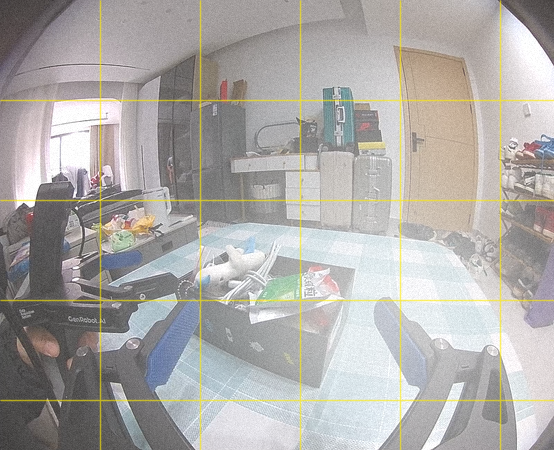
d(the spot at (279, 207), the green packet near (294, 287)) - 208.1cm.
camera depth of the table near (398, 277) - 35.0cm.
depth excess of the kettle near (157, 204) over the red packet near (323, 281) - 80.5cm.
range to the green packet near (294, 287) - 17.9cm.
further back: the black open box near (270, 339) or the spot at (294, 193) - The spot at (294, 193).
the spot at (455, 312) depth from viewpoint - 23.4cm.
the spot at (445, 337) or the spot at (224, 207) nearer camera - The spot at (445, 337).
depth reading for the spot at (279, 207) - 222.3cm.
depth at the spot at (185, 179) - 261.4cm.
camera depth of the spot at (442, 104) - 147.8cm.
